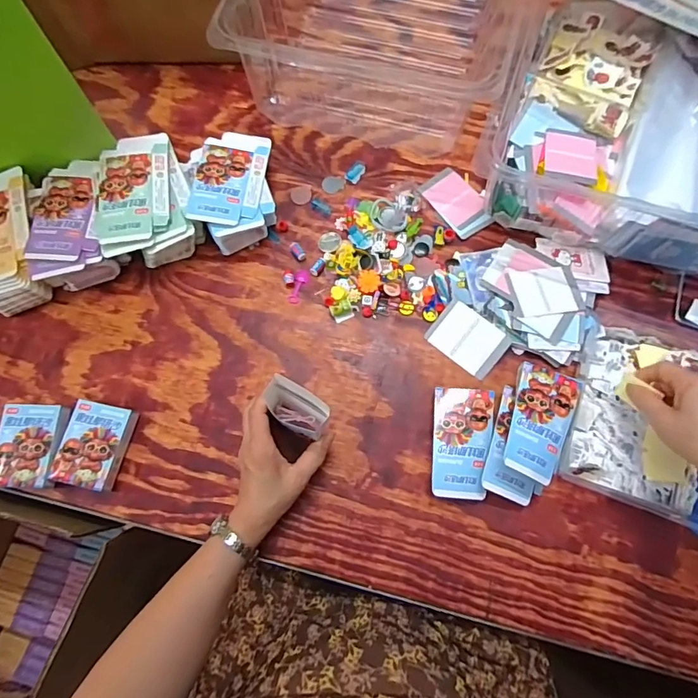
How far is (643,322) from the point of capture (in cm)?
57.0

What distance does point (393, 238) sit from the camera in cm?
61.7

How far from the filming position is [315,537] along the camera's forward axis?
1.674ft

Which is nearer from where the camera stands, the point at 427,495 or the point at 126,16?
the point at 427,495

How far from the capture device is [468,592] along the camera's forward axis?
1.602 ft

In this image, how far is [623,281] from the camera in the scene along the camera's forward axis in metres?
0.605

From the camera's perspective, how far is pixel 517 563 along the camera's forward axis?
500mm

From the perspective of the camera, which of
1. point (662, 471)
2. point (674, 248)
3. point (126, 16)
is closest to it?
point (662, 471)

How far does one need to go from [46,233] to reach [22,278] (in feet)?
0.211

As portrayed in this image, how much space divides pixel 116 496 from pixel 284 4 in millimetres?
767

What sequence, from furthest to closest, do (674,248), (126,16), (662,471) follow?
(126,16) > (674,248) > (662,471)

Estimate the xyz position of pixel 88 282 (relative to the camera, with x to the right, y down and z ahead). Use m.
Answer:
(-0.335, -0.085, 0.594)

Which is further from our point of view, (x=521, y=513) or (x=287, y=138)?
(x=287, y=138)

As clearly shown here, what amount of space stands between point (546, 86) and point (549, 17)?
0.487ft

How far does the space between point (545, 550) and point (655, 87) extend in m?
0.583

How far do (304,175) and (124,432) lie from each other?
413mm

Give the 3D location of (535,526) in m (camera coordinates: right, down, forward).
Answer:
(0.206, 0.197, 0.513)

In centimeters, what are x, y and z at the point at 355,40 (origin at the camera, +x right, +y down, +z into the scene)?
(1.1, -48.9, 73.3)

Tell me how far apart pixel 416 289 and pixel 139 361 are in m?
0.359

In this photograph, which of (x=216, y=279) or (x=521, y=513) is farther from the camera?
(x=216, y=279)

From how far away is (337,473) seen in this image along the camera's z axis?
53.1 cm

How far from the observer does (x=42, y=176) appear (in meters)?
0.599

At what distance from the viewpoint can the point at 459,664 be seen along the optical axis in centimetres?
44.4
